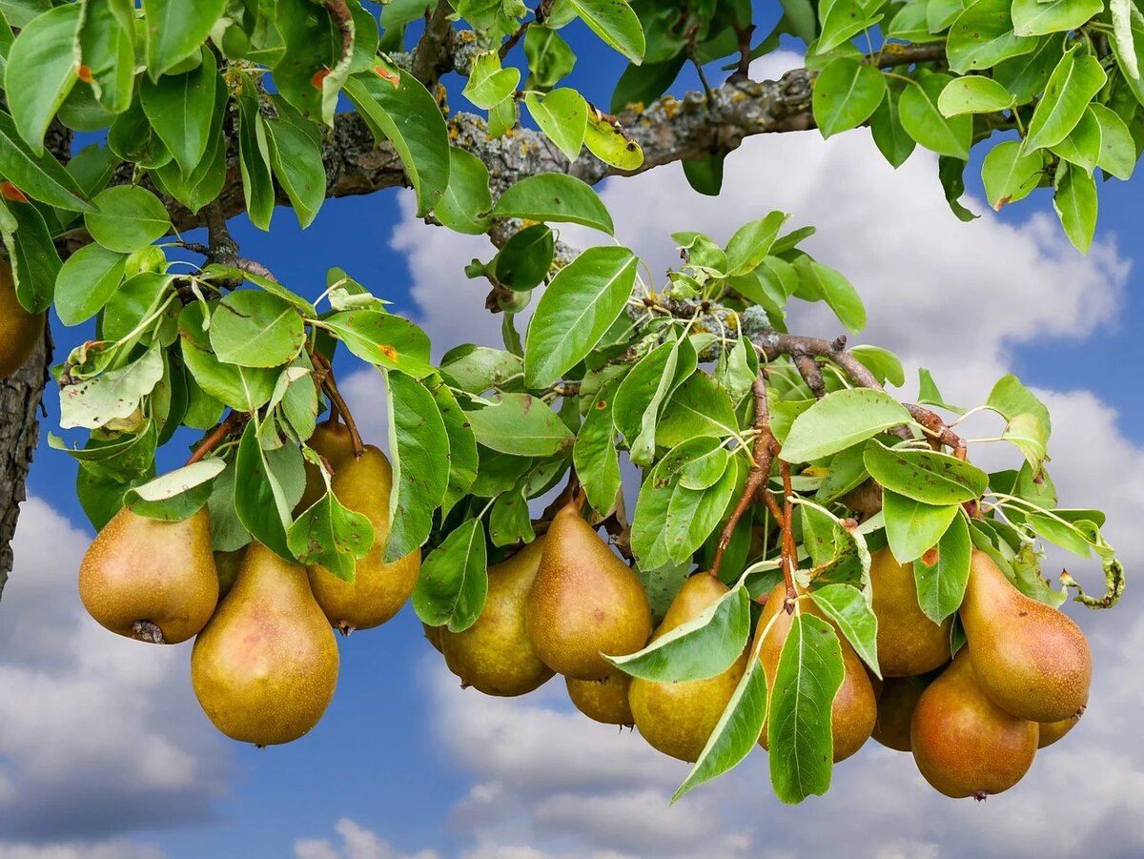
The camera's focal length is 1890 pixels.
### Work out how far the cluster of pears @ column 253, row 601 is from the camera's viewpoint. Answer in centimetres.
Somewhere near 87.6 centimetres.

### what depth is the pear @ column 267, row 656 at
Answer in centimetres.
It's 86.5 centimetres away.

### Range to the green leaf @ column 803, row 709 in centimetres?
I'd estimate 85.5 centimetres.

### From this vantage point, how far off is the surface at column 506, row 444 in centimetres?
96.6 centimetres from the camera.

### Please tell me the depth of the surface at column 704, row 452 as seen from the camera. Answer in centimetres.
Its depth is about 93.2 centimetres.

### Depth estimate for the surface at column 136, row 386, please. Answer in centimetres.
Around 86.9 centimetres.

### I'd like the distance from the camera to the surface at column 354, row 490. Answer in centimetres.
Around 90.3 centimetres.

